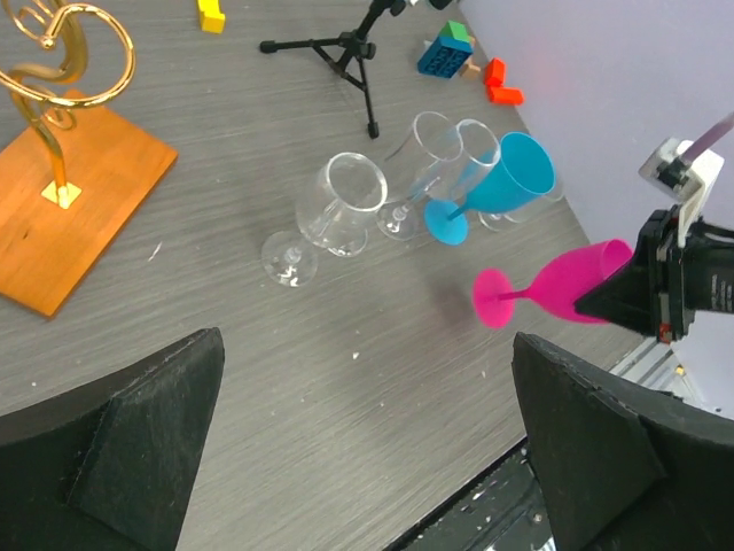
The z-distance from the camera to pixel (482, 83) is 87.4 centimeters.
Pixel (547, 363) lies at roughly 11.7 centimeters from the camera.
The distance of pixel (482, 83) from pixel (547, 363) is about 85.4 centimeters.
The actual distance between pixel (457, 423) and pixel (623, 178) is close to 50.9 centimeters.
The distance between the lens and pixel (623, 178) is 80.9 centimeters.
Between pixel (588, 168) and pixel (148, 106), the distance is 69.5 centimeters.
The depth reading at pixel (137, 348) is 46.7 centimeters.
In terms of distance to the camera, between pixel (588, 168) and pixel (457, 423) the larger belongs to pixel (588, 168).
